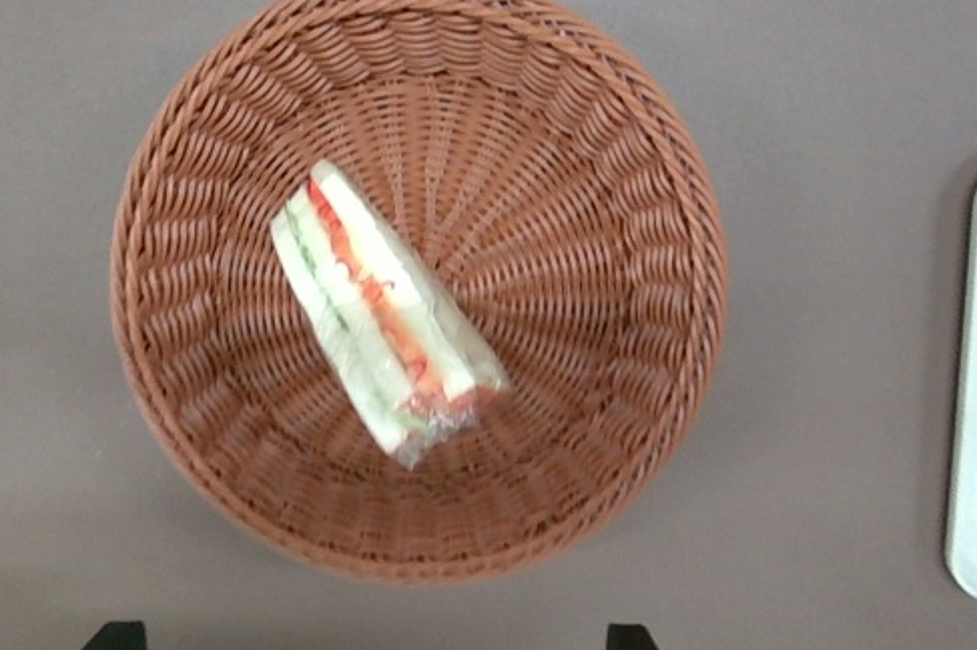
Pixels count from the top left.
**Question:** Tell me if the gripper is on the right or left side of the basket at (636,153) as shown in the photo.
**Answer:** Left

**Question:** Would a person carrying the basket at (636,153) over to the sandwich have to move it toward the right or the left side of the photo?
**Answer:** Left

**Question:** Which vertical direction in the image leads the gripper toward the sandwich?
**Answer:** Up

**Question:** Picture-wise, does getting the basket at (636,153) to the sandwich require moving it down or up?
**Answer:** Down

